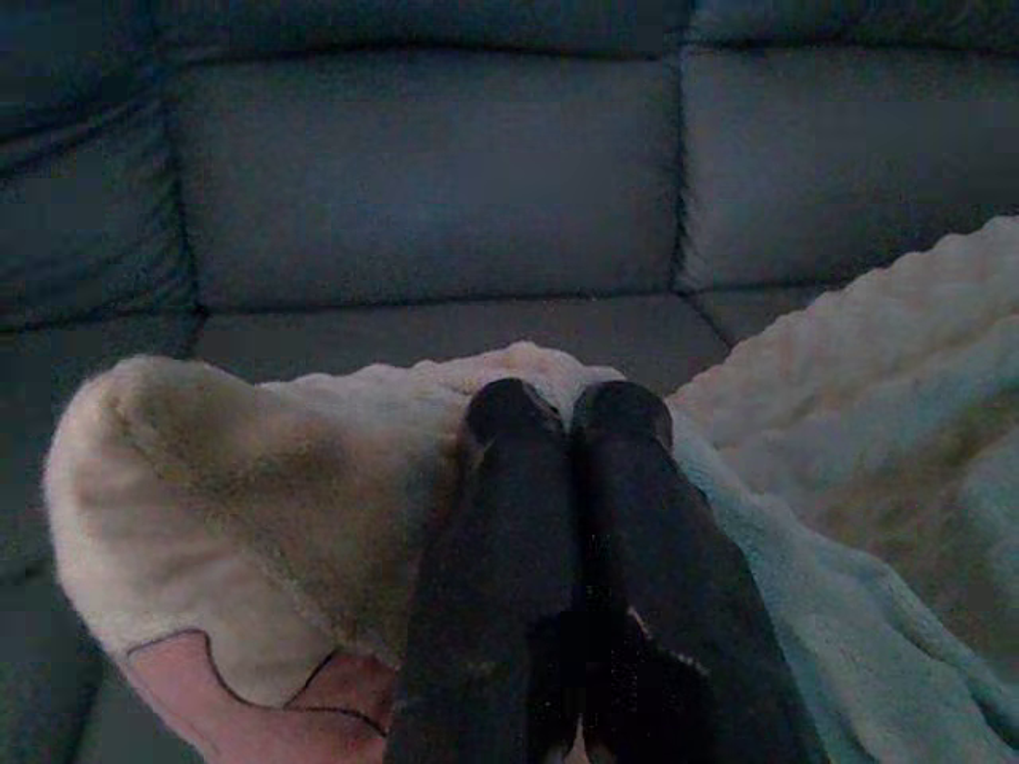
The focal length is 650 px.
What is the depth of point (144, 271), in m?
0.596
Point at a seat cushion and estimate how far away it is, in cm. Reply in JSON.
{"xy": [252, 346], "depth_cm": 58.5}
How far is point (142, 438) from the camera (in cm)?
6.6
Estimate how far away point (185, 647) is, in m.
0.075
